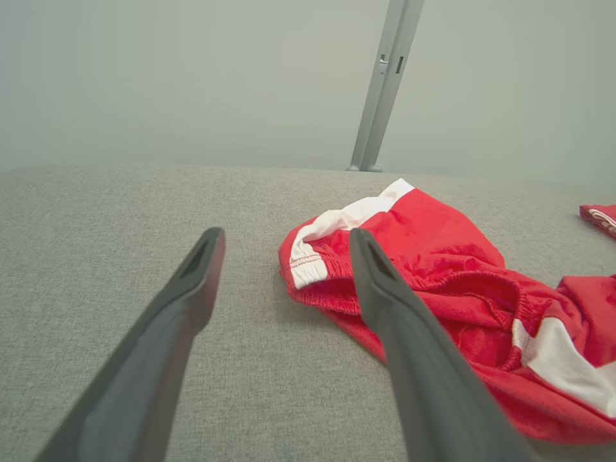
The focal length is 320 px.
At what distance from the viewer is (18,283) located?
8.99 inches

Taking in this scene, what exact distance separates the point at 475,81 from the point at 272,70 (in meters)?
0.480

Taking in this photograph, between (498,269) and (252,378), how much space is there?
0.211 m

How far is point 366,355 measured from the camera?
23.2 centimetres

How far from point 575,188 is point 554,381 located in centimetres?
54.7

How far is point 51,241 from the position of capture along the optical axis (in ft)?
0.884

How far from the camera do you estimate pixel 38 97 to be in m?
0.577

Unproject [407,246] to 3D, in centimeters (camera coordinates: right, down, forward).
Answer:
(9.9, 1.4, 32.3)

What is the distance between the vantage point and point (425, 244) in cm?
30.9

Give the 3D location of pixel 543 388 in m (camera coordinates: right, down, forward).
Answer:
(0.138, 0.092, 0.193)

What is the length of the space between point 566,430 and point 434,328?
0.185 meters

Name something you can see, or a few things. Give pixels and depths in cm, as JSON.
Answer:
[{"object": "garment", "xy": [444, 283], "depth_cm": 26.1}]

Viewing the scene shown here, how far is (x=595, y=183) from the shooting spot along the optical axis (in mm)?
1021

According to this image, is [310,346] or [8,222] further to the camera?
[8,222]

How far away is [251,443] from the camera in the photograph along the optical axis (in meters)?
0.180

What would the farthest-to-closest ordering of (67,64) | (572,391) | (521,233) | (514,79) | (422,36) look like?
(514,79) → (422,36) → (67,64) → (521,233) → (572,391)

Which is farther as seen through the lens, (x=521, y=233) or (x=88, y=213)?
(x=521, y=233)

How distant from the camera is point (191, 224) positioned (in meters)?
0.314
